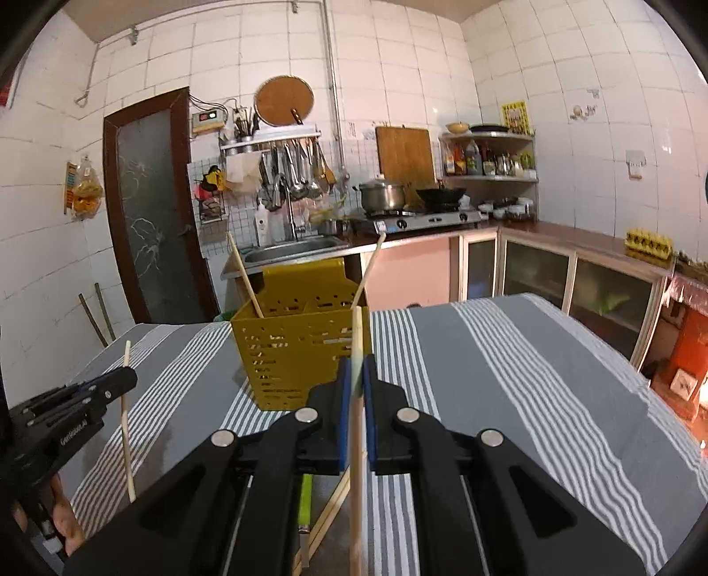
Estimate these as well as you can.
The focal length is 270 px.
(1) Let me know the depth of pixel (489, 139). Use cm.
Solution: About 160 cm from the camera.
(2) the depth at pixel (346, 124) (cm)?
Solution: I'd estimate 153 cm.
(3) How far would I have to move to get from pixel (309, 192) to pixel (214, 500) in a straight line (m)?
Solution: That's roughly 1.62 m.
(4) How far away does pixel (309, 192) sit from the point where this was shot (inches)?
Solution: 60 in, roughly.
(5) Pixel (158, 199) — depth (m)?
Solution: Roughly 1.28 m.
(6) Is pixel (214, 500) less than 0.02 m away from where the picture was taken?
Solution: nope
